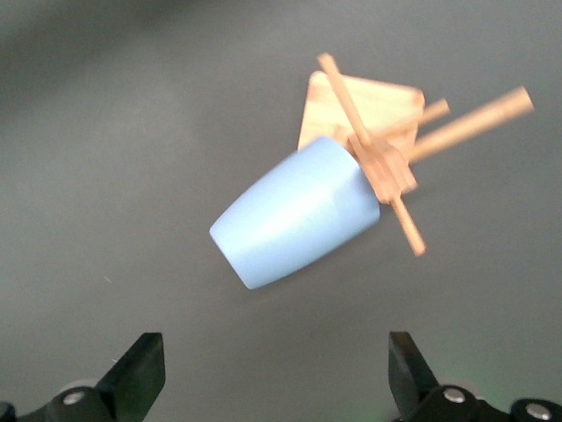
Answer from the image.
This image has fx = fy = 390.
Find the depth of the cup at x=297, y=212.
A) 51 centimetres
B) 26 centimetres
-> B)
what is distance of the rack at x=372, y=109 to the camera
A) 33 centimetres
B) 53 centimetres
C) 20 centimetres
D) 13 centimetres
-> B)
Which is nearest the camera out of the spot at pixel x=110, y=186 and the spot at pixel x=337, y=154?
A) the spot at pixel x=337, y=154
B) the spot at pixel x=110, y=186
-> A)
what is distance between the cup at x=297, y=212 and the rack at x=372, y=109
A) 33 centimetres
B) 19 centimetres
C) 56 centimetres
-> A)
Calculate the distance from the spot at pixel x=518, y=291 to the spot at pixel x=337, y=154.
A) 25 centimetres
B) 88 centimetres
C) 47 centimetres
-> C)
